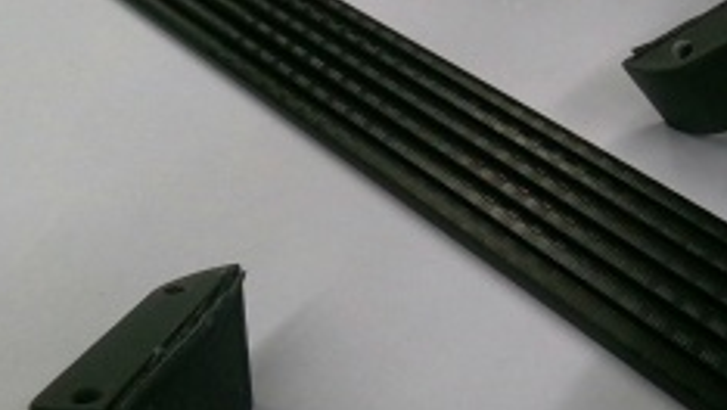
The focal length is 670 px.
> What's the camera depth reading for the point at [545, 361] in centimeters? Leave out the unit.
10.3
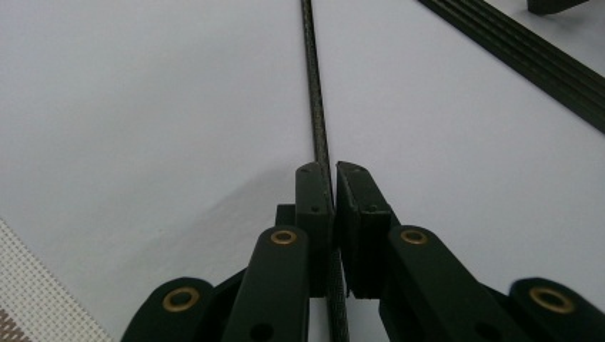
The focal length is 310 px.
> What's the camera depth reading for the point at [298, 187] in centimeters? Leave out the unit.
8.8
